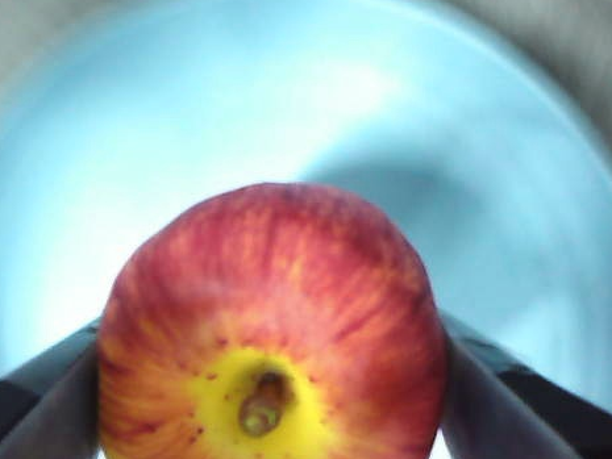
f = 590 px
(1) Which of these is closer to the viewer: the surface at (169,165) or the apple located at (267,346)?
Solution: the apple located at (267,346)
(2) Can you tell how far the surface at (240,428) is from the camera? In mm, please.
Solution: 100 mm
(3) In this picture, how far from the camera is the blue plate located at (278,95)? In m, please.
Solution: 0.180 m
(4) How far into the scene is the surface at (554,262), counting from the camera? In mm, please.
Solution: 166 mm
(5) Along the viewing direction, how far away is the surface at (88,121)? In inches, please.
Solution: 7.0 in
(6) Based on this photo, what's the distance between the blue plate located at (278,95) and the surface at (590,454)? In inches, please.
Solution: 5.1 in
